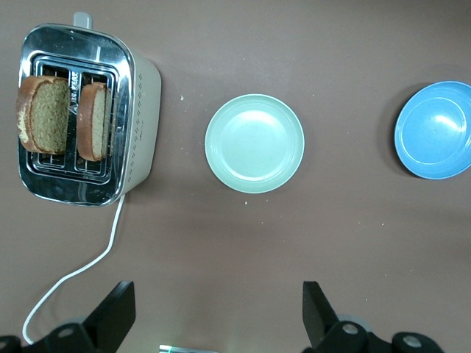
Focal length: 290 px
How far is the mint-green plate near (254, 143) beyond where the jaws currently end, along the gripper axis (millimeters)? 433 mm
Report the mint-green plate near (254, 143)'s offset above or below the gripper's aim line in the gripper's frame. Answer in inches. 3.9 in up
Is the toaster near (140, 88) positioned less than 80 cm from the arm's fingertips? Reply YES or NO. YES
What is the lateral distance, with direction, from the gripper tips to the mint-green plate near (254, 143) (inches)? 1.7 in right
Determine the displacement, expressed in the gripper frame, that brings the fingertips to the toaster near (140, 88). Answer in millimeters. 137 mm left, 176 mm up, 282 mm forward
